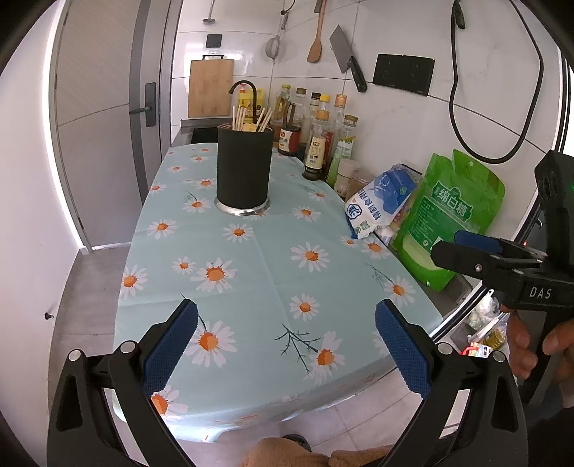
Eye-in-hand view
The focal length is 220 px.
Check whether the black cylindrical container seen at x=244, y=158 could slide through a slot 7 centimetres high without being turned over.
Nope

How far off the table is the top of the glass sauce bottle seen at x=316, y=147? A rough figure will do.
19 centimetres

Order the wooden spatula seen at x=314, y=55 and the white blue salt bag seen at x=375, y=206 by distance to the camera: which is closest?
The white blue salt bag

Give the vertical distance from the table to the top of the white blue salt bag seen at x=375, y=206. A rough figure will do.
13 centimetres

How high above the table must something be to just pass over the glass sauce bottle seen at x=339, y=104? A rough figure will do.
25 centimetres

